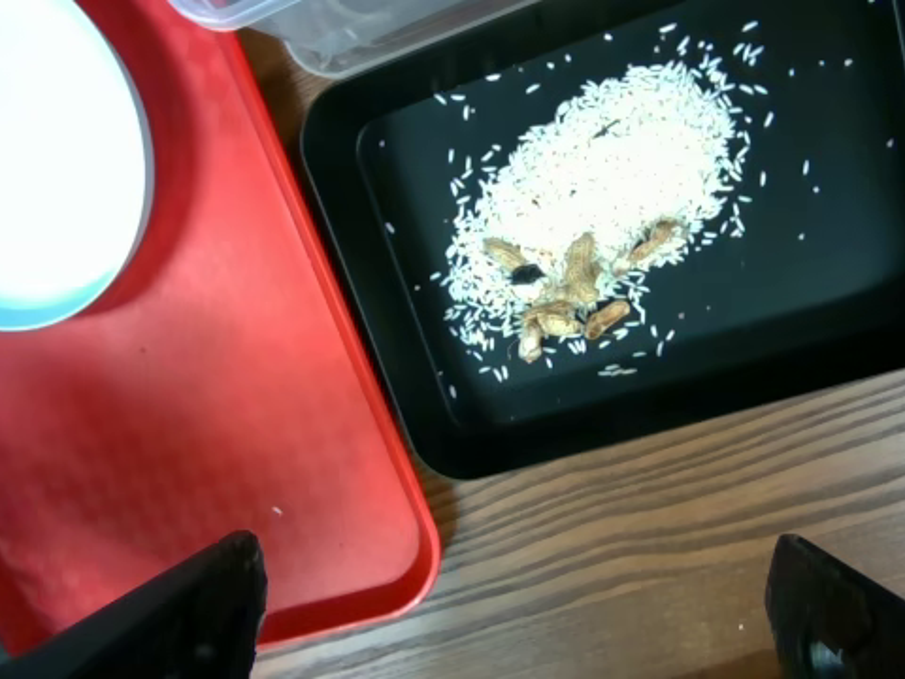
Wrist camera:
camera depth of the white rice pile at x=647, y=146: 27.9 cm
